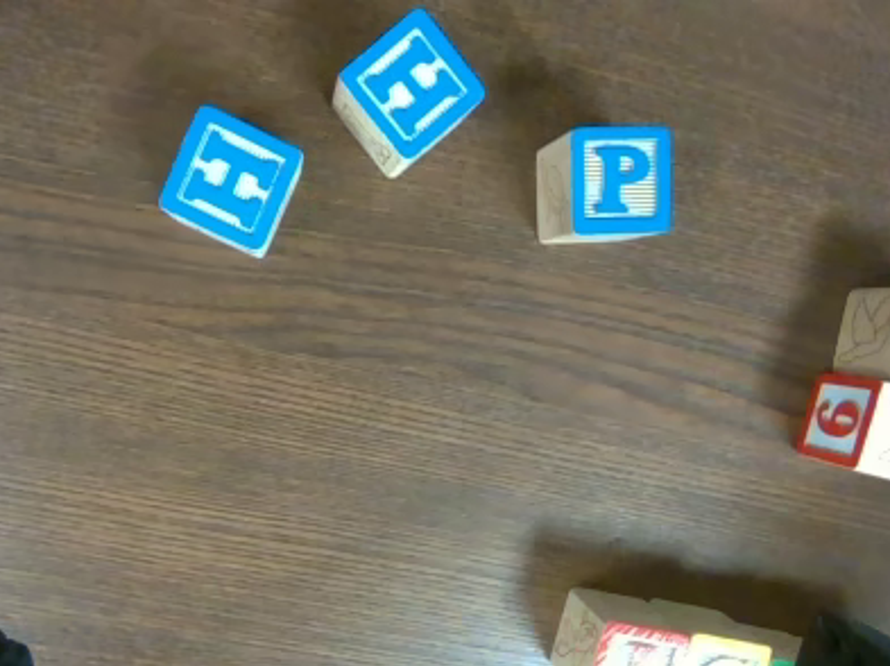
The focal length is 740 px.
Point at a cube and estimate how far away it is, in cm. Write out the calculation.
Pixel: (406, 89)
Edges: (370, 50), (442, 137)
Size in pixels = sqrt((442 - 370)^2 + (137 - 50)^2) = 113 px
True size ≈ 3.0 cm
Depth = focal length * true size / size in pixels = 740 * 3.0 / 113 = 19.6 cm
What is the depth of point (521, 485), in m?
0.253
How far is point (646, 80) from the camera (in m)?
0.242
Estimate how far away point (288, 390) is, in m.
0.238
